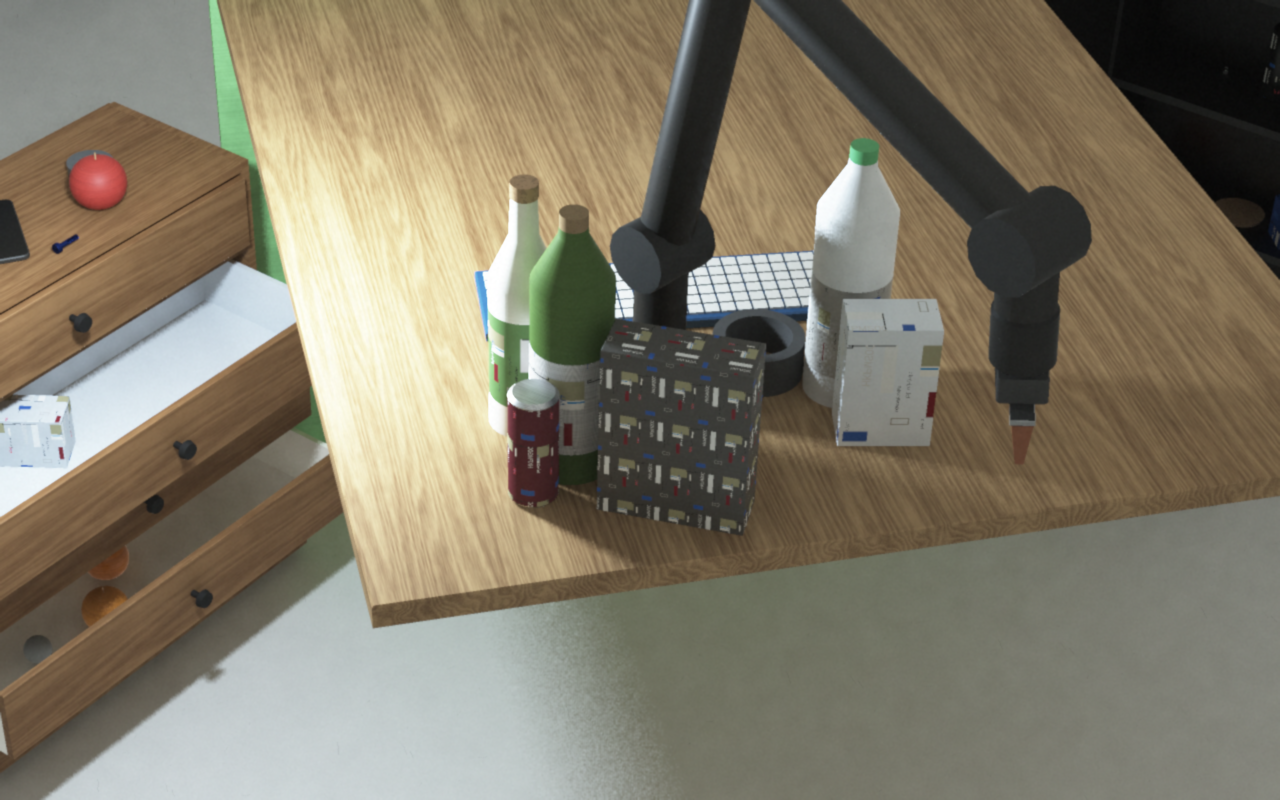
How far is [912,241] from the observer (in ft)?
9.670

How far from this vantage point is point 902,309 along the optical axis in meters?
2.552

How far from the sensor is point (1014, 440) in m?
2.222

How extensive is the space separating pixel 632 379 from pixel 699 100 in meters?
0.284

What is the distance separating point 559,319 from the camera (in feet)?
7.929

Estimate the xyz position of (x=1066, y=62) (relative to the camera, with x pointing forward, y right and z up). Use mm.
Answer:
(3333, 591, 468)

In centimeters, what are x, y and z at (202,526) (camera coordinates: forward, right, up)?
(364.4, -66.3, -19.2)

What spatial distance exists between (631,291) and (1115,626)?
129.4 centimetres

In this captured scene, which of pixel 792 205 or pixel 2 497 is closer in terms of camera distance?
pixel 792 205

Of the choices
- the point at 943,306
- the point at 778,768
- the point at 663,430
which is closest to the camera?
the point at 663,430

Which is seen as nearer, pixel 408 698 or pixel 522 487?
pixel 522 487

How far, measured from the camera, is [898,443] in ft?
8.559

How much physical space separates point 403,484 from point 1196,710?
5.137 ft

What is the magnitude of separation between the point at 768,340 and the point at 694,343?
1.140 ft

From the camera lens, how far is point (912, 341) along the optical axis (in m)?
2.529

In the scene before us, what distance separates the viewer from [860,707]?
3.584 metres

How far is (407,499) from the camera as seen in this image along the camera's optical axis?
2.513 meters
